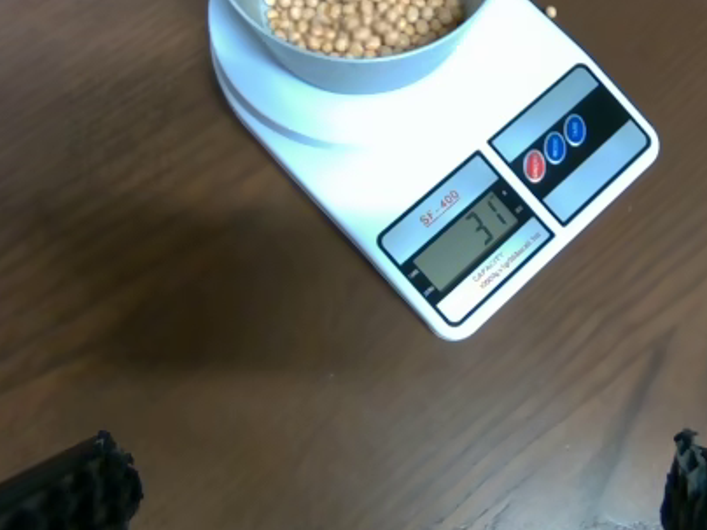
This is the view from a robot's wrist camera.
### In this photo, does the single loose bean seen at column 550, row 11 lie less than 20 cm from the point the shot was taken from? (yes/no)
No

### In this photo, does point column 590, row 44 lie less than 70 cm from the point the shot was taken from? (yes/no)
Yes

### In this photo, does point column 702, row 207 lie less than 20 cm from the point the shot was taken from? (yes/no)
No

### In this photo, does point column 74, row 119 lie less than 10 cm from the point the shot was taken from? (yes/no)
No

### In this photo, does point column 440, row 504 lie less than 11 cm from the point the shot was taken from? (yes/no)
No

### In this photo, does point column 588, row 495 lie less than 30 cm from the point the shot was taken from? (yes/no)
Yes

